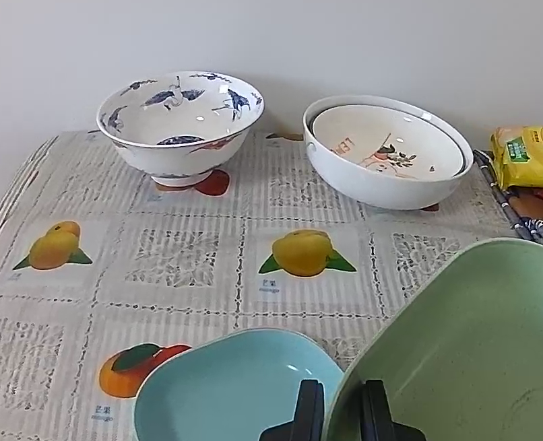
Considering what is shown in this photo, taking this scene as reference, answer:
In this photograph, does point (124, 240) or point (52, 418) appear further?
point (124, 240)

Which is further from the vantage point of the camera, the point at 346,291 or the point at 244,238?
the point at 244,238

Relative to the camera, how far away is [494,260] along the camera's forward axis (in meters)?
0.14

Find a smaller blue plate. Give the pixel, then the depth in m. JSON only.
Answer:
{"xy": [211, 413], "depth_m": 0.256}

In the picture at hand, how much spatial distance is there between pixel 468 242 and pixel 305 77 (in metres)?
0.29

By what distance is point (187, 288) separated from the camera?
13.59 inches

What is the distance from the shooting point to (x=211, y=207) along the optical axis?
1.402ft

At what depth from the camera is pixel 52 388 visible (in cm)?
26.7

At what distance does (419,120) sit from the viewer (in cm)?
50.4

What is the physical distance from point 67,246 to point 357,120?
37.0cm

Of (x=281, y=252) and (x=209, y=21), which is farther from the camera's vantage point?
(x=209, y=21)

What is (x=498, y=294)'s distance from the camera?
13.8 cm

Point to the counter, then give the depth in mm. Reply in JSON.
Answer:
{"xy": [185, 258], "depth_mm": 371}

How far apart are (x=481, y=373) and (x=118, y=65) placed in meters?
0.53

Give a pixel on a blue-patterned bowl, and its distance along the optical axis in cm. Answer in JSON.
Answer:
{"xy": [180, 132], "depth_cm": 50.1}

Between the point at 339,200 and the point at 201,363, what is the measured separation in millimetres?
253

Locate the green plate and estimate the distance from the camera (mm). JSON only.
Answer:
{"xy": [508, 398], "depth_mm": 121}

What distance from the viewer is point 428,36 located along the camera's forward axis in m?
0.48

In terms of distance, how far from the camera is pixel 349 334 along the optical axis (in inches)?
12.61

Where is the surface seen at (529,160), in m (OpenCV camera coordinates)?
(0.321, -0.089, 0.453)

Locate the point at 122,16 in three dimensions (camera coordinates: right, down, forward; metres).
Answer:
(-0.195, -0.262, 0.459)
